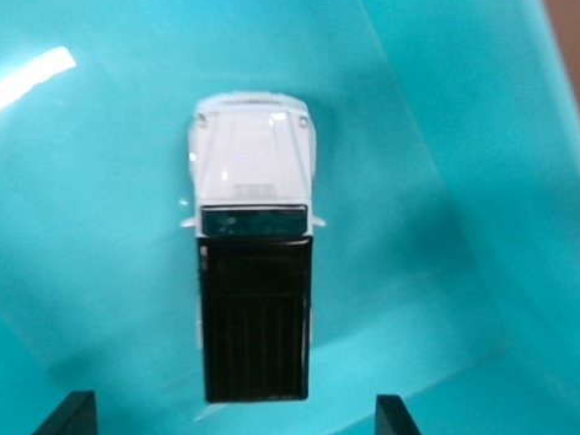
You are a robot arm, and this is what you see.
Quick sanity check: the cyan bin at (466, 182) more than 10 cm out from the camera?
Yep.
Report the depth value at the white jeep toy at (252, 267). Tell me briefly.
Estimated at 17.5 cm.
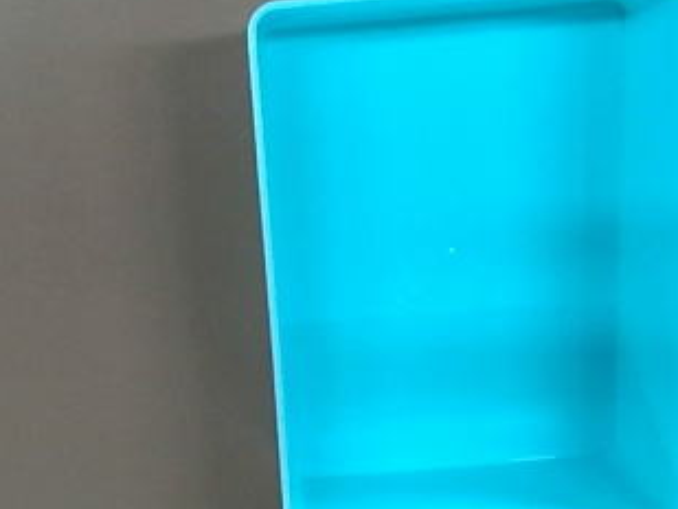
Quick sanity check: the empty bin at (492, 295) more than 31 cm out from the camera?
Yep.
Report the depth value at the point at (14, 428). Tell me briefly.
Estimated at 54.6 cm.
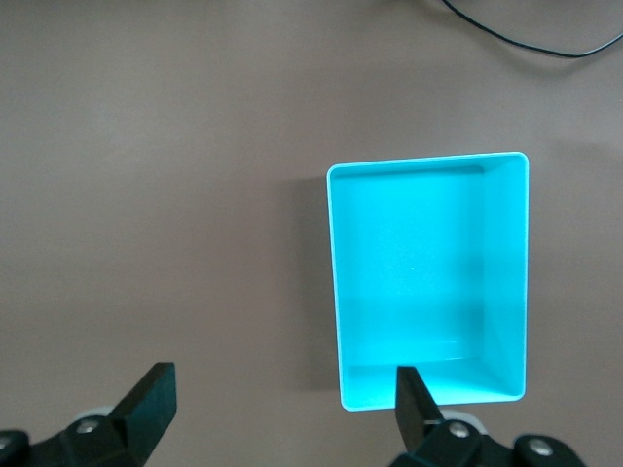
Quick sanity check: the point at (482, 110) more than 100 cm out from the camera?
Nope.
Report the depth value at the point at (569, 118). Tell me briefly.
Estimated at 53.3 cm.
